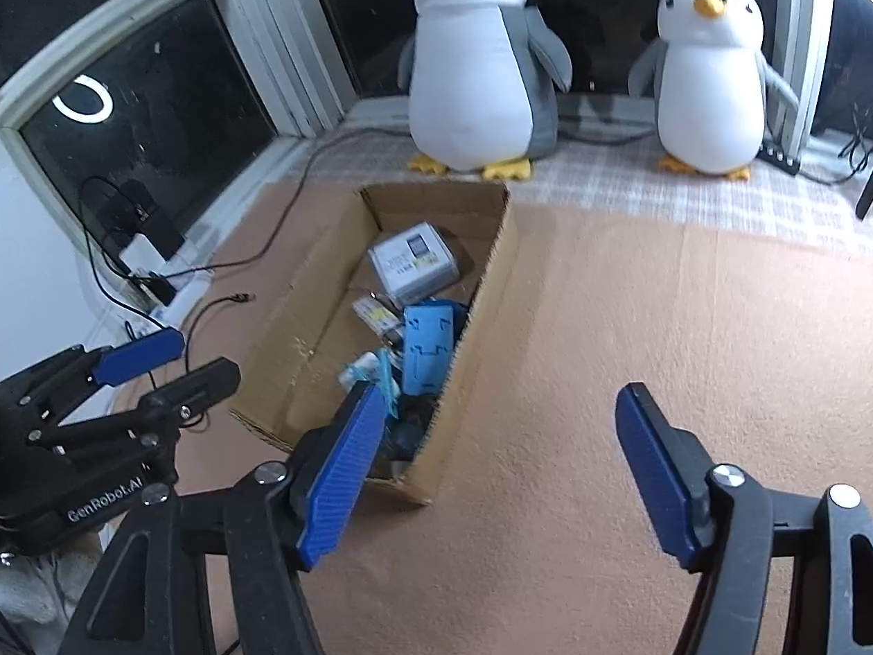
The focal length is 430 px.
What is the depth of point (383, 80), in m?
0.641
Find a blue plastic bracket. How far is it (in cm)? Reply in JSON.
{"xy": [427, 345], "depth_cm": 31.9}
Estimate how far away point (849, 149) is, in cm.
34.8
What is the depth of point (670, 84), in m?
0.376
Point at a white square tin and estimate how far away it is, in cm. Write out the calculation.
Location: (413, 258)
Edges: (379, 281), (450, 247)
Size in the image = sqrt((450 - 379)**2 + (281 - 247)**2) = 79 px
Physical size ~ 7.1 cm
Distance = focal length * physical size / size in the image = 430 * 7.1 / 79 = 38.6 cm
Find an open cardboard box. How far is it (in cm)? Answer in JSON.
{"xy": [490, 283], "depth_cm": 32.2}
